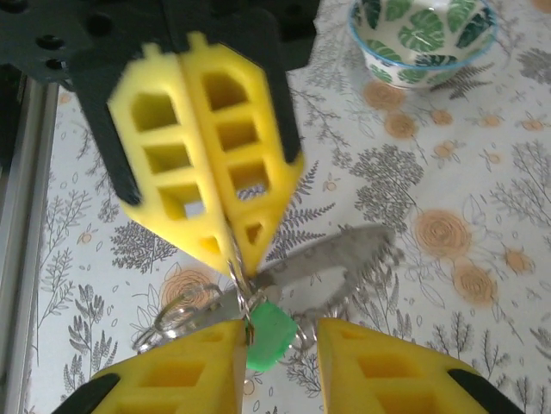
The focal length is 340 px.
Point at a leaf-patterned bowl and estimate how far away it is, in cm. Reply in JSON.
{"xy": [405, 65], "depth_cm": 26.6}
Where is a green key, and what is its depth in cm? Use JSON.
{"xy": [271, 336], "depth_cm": 11.0}
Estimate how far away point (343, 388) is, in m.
0.06
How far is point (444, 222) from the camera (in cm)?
25.8
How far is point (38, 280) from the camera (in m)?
0.26
